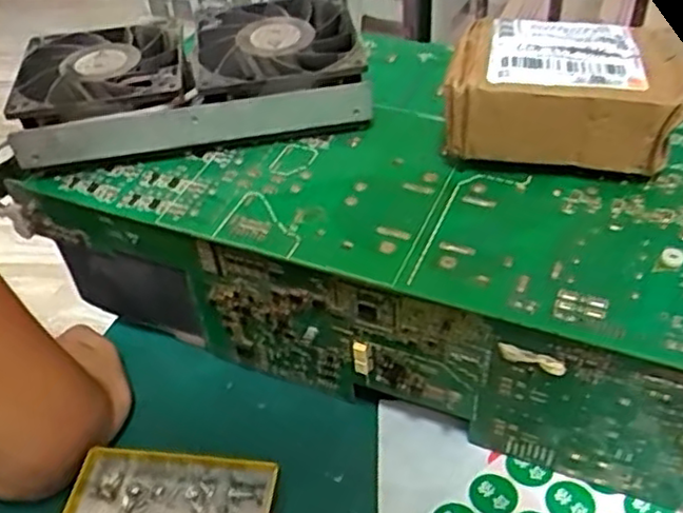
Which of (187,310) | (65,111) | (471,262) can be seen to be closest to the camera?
(471,262)

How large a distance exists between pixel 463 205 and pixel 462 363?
0.258 feet

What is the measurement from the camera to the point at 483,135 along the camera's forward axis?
35.6cm

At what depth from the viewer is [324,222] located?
0.36 m

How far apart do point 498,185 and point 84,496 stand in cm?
27.2

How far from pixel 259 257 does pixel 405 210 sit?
7.6 centimetres

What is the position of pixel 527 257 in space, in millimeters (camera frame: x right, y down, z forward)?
(86, 0, 331)

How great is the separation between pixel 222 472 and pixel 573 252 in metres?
0.21

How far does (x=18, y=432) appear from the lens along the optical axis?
32.7cm

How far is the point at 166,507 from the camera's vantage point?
14.89 inches

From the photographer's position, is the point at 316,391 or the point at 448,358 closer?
the point at 448,358

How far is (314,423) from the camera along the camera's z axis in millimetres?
412

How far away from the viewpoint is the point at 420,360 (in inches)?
14.16

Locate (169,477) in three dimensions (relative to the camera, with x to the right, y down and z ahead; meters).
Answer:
(-0.093, 0.119, 0.386)

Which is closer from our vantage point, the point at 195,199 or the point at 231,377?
the point at 195,199

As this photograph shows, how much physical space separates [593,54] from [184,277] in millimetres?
246

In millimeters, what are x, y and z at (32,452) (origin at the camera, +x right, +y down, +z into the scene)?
(-145, 92, 338)

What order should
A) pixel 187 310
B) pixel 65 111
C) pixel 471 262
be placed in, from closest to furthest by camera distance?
pixel 471 262
pixel 65 111
pixel 187 310

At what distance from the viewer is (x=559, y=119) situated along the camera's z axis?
1.132 ft

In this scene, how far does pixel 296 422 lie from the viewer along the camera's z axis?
1.354 feet

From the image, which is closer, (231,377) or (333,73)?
(333,73)

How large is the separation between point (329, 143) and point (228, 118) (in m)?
0.06

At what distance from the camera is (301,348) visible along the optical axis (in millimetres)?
397
